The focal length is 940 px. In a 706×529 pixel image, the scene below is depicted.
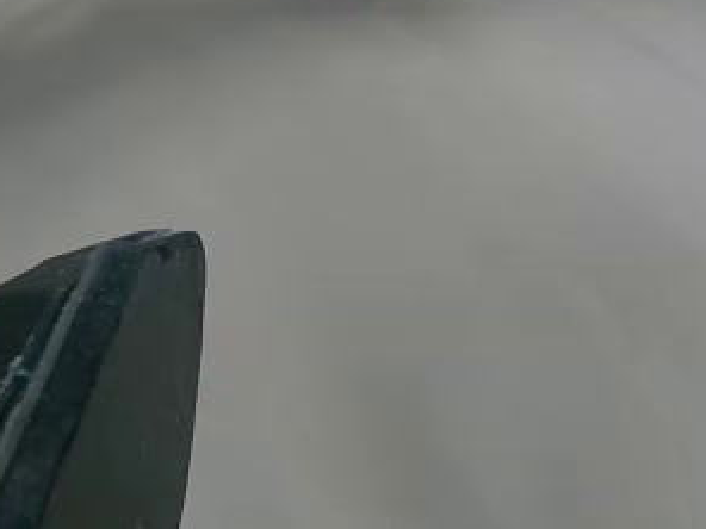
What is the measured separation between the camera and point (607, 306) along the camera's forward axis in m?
0.248

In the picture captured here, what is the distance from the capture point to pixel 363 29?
1.159ft

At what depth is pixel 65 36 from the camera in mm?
354

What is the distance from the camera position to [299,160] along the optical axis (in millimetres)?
299

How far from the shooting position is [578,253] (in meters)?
0.264

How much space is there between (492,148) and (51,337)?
24.3 cm

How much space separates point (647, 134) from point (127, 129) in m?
0.173

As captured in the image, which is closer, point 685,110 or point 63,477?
point 63,477

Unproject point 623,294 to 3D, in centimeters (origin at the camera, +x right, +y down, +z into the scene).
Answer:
(7.4, 0.8, 25.1)

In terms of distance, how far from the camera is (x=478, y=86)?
1.065ft

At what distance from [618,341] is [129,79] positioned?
0.195 m

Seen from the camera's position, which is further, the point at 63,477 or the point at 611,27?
the point at 611,27

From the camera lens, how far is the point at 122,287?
0.252ft

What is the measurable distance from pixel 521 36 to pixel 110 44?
0.507 feet

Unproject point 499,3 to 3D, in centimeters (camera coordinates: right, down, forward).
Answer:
(5.9, -10.5, 36.5)

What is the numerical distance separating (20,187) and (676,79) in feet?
0.739

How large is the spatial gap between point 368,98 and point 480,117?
0.040 meters

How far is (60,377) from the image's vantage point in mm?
67

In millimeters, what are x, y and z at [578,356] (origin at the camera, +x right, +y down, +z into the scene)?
(58, 23, 237)

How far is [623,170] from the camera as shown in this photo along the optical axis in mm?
290
